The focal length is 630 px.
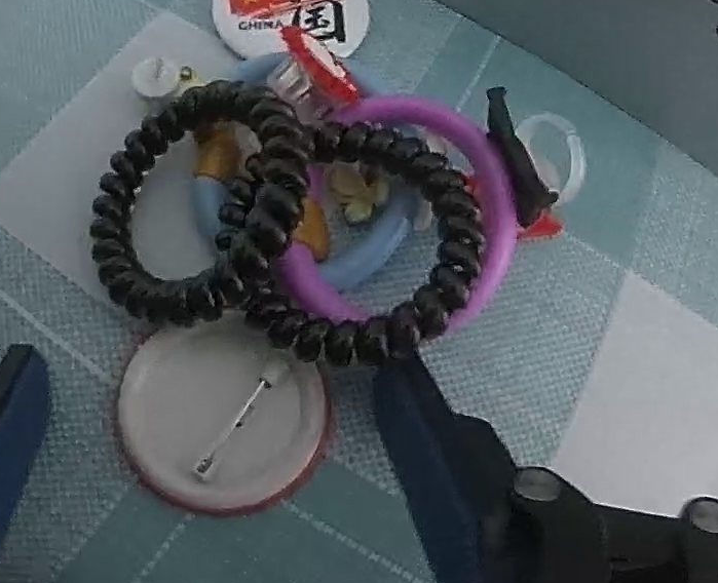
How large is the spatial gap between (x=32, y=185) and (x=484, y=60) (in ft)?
0.408

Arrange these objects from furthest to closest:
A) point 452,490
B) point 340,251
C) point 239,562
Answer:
1. point 340,251
2. point 239,562
3. point 452,490

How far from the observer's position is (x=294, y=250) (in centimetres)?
12.1

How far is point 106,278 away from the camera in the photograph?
0.397 feet

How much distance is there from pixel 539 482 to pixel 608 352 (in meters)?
0.068

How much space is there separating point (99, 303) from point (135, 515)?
0.150ft

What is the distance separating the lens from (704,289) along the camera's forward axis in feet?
0.502

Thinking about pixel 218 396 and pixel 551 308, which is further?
pixel 551 308

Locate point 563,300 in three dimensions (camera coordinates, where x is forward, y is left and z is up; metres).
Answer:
(0.145, -0.049, -0.003)

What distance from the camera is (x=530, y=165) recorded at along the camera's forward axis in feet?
0.393

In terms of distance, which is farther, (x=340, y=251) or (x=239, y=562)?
(x=340, y=251)

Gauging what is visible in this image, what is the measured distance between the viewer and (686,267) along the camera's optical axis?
154mm

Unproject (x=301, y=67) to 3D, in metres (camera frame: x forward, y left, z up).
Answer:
(0.126, 0.011, 0.046)

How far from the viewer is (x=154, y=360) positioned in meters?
0.122

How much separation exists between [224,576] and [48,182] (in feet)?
0.315

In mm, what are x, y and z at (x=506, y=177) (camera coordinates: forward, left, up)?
(122, -30, 22)

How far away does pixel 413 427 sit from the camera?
102mm

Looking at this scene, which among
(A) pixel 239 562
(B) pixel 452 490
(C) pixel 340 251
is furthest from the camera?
(C) pixel 340 251

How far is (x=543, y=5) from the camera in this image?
155mm

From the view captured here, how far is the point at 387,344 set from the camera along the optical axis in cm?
11.2

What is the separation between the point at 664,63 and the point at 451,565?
135mm

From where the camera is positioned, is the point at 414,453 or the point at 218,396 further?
the point at 218,396
